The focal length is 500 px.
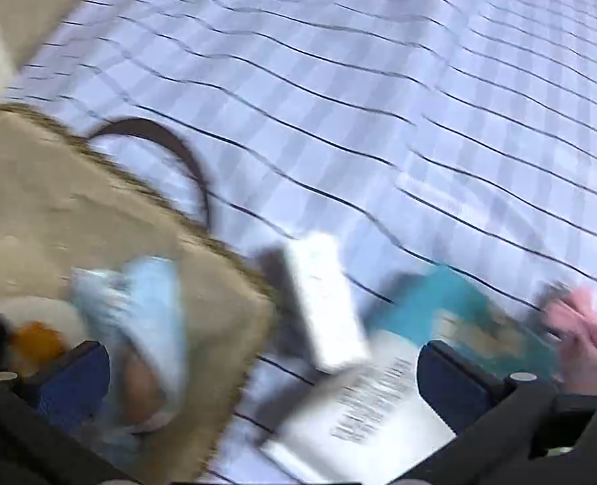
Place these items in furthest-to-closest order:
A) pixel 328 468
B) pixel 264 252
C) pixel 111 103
pixel 111 103
pixel 264 252
pixel 328 468

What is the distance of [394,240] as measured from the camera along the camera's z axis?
1.125ft

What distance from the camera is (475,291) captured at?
28.9 cm

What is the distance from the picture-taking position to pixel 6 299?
0.26m

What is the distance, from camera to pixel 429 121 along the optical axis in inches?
15.09

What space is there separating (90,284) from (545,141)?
1.223 ft

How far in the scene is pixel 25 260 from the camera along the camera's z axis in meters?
0.27

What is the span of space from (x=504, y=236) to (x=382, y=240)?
9.9 cm

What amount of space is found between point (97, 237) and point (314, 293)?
0.12 m

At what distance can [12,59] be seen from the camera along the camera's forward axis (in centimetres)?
46.3

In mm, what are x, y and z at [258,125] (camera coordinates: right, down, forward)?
(-28, -84, 351)

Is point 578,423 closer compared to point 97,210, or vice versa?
point 578,423

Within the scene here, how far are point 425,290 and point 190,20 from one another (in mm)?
320

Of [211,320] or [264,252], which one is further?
[264,252]

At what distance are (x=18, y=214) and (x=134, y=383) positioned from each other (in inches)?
5.03

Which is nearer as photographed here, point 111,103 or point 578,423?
point 578,423

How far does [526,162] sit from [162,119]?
0.956ft

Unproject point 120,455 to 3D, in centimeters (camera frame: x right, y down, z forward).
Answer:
(-8.8, 10.8, 22.3)

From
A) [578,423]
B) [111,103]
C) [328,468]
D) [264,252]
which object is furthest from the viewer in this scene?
[111,103]

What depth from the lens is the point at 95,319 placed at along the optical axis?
226 mm

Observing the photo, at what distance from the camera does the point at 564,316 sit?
0.988 ft

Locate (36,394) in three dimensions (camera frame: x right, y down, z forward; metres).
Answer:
(-0.054, 0.032, 0.091)

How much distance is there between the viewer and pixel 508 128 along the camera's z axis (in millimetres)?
397
